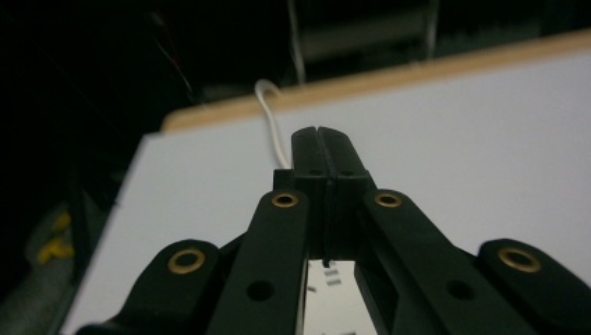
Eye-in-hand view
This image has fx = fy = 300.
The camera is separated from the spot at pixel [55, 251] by 1.177 metres.
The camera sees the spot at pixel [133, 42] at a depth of 1.275 metres.
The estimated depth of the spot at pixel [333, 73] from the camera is 1.903 metres.
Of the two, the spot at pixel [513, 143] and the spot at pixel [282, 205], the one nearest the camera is the spot at pixel [282, 205].
